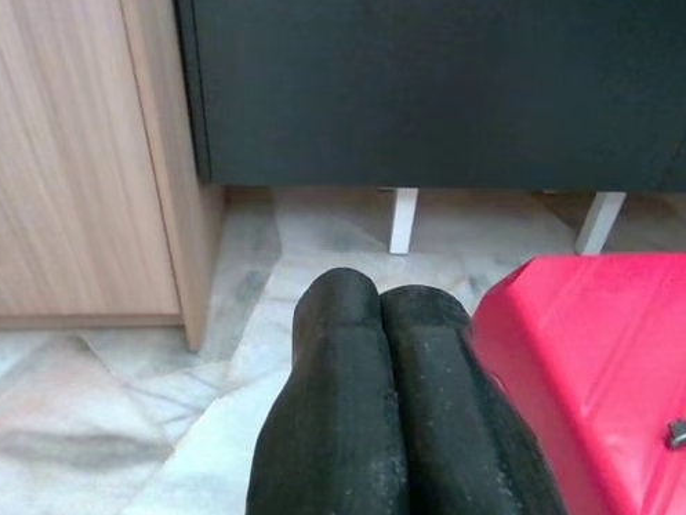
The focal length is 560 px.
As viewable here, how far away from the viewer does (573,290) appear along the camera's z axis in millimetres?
419

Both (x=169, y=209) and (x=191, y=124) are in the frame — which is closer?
(x=169, y=209)

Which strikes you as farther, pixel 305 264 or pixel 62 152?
pixel 305 264

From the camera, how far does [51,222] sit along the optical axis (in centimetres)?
73.1

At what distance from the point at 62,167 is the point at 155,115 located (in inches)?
5.39

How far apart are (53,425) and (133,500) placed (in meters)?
0.177

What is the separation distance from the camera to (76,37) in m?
0.583

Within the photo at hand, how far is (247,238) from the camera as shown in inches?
45.42

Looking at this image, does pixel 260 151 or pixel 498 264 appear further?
pixel 498 264

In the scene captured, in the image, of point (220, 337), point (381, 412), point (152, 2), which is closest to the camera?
point (381, 412)

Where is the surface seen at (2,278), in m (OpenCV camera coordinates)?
(-0.484, 0.030, 0.788)

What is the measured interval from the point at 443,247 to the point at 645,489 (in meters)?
0.893

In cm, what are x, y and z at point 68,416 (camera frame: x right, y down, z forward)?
(-40.3, 23.3, 81.2)

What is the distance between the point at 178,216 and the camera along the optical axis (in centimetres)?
76.8

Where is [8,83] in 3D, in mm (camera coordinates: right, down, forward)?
(-363, -189, 609)

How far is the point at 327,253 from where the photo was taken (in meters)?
1.133

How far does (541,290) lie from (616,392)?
9.7cm

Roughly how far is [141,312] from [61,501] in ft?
0.905

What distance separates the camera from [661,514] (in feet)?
0.932

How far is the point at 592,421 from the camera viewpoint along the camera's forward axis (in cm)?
32.5

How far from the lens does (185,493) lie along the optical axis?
0.740 m

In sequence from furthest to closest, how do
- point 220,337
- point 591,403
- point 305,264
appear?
point 305,264 → point 220,337 → point 591,403

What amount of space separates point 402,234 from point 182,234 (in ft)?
1.534
